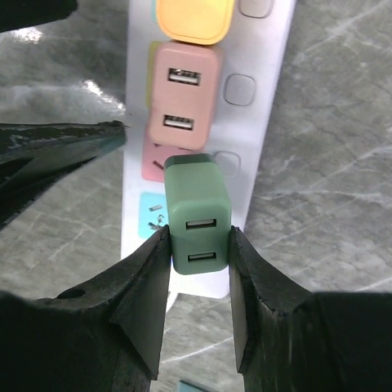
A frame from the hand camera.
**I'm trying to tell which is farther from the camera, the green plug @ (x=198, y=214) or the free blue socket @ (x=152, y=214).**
free blue socket

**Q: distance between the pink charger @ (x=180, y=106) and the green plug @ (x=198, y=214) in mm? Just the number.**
43

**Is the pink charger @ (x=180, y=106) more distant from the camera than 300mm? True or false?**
false

